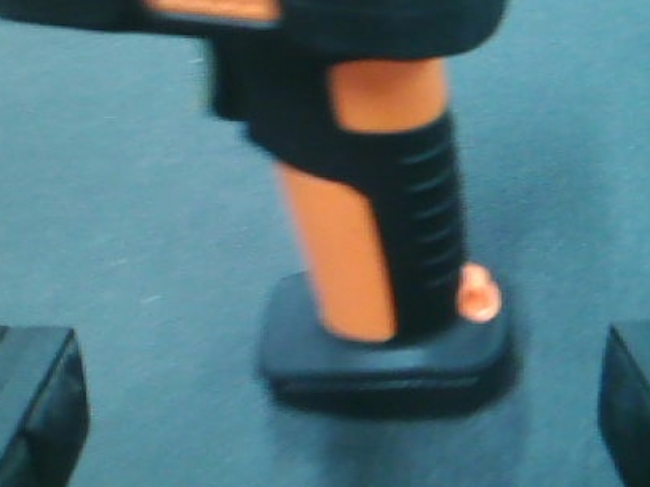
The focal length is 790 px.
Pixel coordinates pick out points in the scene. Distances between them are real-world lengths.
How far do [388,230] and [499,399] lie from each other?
78 mm

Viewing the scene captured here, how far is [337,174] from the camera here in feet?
0.591

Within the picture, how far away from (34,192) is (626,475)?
11.94 inches

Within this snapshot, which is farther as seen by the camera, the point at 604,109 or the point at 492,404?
the point at 604,109

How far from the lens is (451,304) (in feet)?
0.717

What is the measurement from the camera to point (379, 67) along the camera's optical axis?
6.19 inches

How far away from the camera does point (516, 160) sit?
30.1 centimetres

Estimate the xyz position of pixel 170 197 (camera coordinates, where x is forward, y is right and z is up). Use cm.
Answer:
(33.0, -6.4, 1.9)

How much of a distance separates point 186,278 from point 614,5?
8.86 inches

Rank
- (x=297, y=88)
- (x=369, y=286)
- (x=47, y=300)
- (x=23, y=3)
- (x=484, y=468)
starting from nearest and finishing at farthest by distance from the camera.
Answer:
(x=23, y=3) < (x=297, y=88) < (x=369, y=286) < (x=484, y=468) < (x=47, y=300)

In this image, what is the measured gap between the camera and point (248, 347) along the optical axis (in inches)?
10.71

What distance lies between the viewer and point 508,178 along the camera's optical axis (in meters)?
0.296

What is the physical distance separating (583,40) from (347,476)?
0.214 meters

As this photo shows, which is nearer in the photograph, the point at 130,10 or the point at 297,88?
the point at 130,10

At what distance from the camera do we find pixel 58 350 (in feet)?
0.343

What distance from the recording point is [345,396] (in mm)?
247

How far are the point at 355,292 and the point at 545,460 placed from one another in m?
0.072

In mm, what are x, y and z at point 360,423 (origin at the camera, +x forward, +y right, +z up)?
(246, 11, -54)

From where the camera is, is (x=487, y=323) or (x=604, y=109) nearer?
(x=487, y=323)

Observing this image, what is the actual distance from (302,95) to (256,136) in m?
0.020

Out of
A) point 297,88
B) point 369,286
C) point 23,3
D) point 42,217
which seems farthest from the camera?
point 42,217

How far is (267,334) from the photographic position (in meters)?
0.245

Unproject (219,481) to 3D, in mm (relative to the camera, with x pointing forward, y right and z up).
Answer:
(244, -31, -70)
